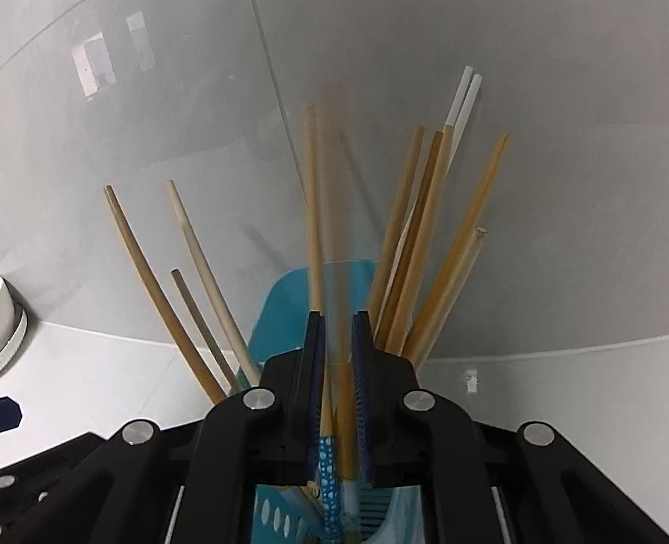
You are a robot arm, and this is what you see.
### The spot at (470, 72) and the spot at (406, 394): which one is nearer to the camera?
The spot at (406, 394).

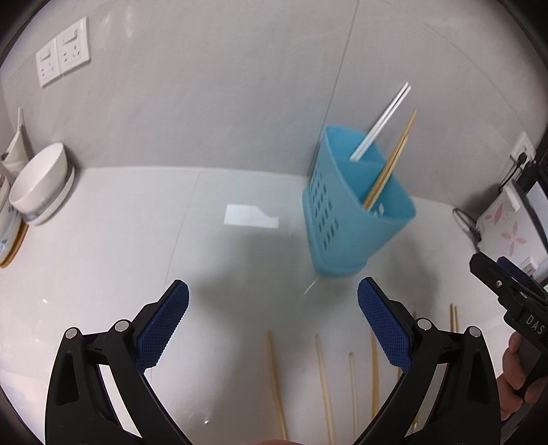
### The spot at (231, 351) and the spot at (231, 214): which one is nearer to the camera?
The spot at (231, 351).

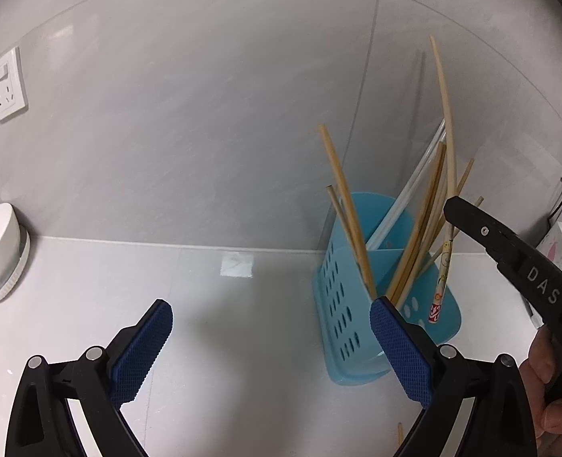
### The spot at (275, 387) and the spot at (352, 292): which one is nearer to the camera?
The spot at (352, 292).

